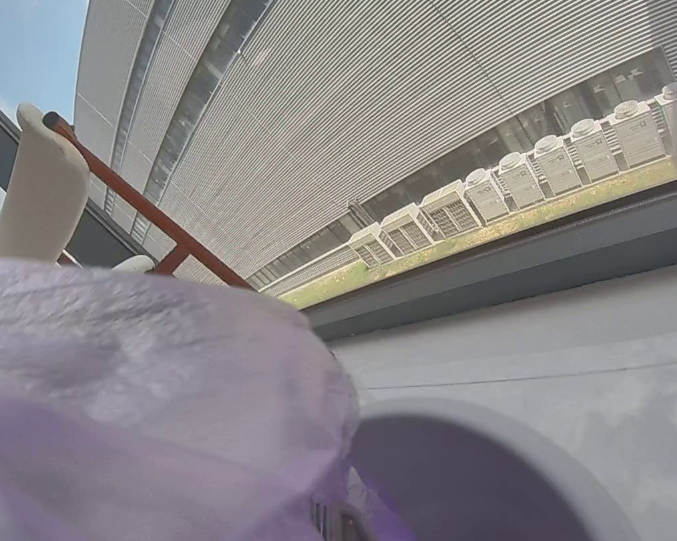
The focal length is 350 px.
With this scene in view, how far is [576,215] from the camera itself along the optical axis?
1.434 ft

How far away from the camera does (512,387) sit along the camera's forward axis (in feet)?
1.23

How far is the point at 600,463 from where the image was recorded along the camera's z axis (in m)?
0.24

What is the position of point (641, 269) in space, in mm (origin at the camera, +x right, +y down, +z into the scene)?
(371, -16, 348)

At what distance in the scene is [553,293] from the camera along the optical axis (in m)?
0.44

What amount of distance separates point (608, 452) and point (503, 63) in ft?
1.43

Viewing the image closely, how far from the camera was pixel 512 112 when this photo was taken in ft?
1.35

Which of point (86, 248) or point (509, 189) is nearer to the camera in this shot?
point (509, 189)

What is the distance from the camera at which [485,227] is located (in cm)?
54.1

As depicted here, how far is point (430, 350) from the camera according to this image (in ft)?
1.75

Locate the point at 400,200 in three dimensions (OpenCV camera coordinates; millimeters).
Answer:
(106, -120, 592)

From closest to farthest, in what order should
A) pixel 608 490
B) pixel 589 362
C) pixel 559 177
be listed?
pixel 608 490, pixel 589 362, pixel 559 177

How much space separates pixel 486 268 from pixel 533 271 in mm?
79

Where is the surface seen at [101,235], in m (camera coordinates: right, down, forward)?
(-0.830, -0.149, 1.080)

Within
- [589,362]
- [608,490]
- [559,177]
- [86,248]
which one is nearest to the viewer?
[608,490]

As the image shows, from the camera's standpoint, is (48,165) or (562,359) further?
(48,165)

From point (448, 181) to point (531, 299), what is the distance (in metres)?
0.21

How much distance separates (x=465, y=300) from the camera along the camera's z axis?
52.8 centimetres

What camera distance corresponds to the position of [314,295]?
88.0 cm

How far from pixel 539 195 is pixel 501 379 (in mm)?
269

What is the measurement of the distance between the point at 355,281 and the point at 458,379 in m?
0.36

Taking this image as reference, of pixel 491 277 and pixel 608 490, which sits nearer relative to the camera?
pixel 608 490
